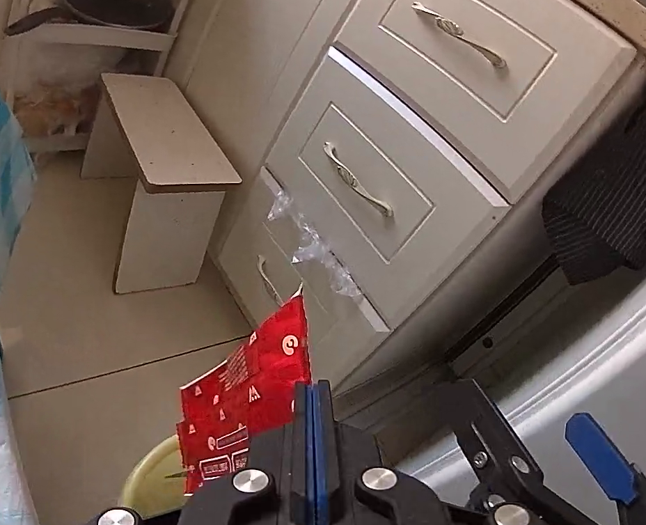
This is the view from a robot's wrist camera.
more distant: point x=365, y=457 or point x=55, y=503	Point x=55, y=503.
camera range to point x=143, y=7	76.3 cm.
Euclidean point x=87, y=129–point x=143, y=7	30.5 cm.
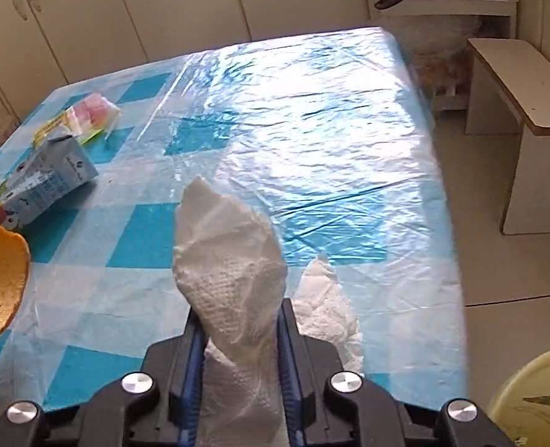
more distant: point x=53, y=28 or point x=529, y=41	Point x=53, y=28.
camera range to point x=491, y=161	79.7 cm.
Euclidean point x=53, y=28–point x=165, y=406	143.0 cm.
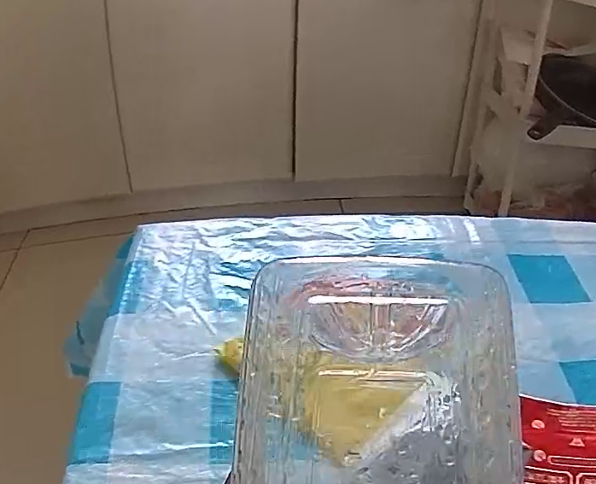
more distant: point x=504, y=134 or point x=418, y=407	Point x=504, y=134.
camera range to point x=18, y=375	84.5 cm.
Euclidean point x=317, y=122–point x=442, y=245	73.8 cm.
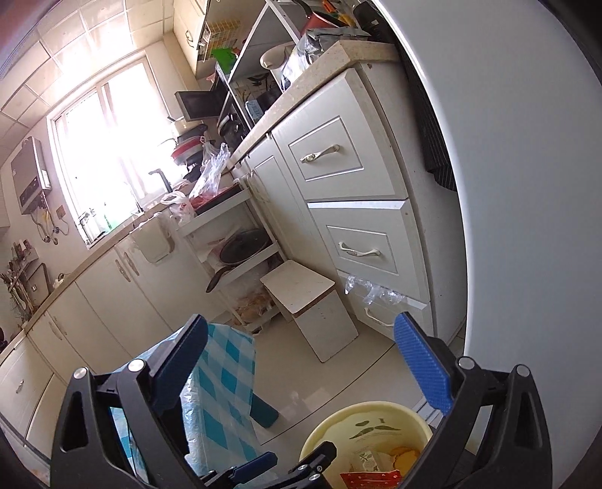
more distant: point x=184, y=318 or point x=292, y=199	Point x=184, y=318.
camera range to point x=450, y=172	28.6 cm.
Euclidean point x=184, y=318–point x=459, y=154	133.7 cm.
